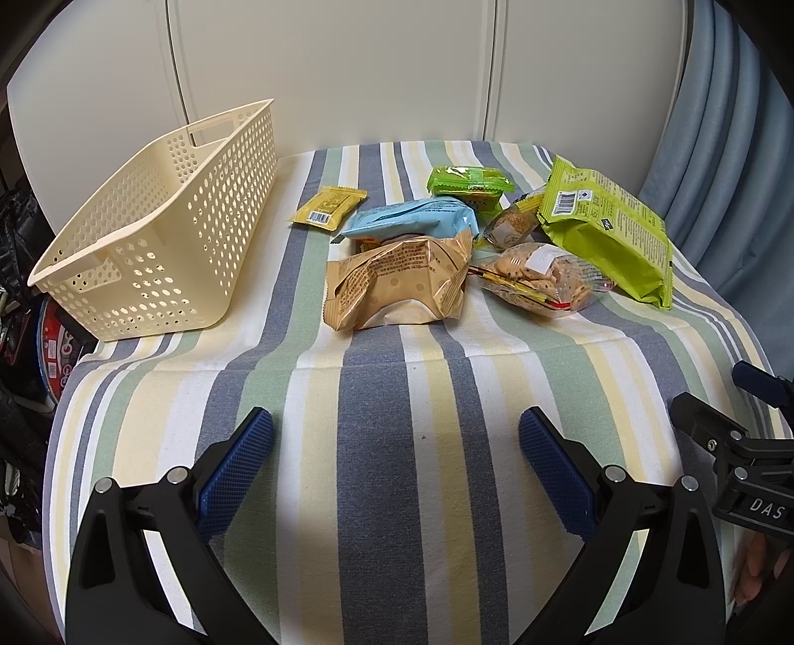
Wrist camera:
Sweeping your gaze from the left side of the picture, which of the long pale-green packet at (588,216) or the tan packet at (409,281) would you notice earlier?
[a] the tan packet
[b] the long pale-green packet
a
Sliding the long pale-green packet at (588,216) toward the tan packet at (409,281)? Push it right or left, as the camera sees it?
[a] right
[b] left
b
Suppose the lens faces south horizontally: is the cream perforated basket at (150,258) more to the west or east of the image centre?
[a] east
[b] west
a
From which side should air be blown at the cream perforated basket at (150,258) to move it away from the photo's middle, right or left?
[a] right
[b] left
a
